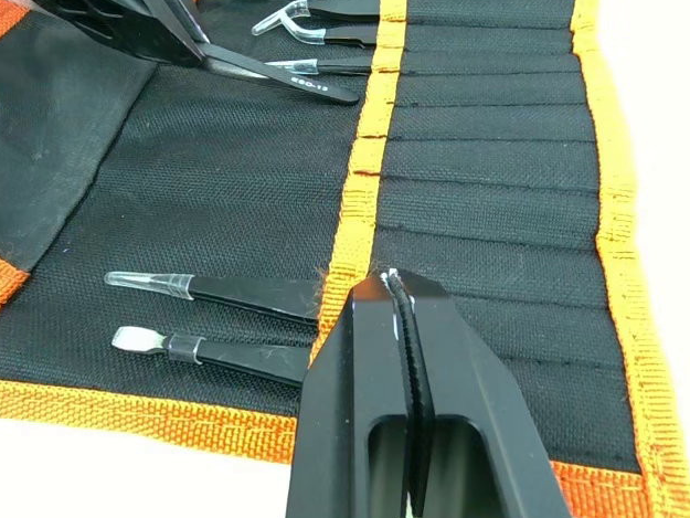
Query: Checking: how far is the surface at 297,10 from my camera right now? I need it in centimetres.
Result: Looks like 17.6 centimetres.
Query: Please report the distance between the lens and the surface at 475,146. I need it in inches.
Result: Around 5.3 inches.
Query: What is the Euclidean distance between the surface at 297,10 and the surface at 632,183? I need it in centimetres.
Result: The distance is about 14.1 centimetres.
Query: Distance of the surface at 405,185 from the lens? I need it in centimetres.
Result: The camera is 12.7 centimetres from the surface at 405,185.
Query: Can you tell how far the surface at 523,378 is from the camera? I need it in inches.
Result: Roughly 3.7 inches from the viewpoint.
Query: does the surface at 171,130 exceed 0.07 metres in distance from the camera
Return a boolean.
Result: true
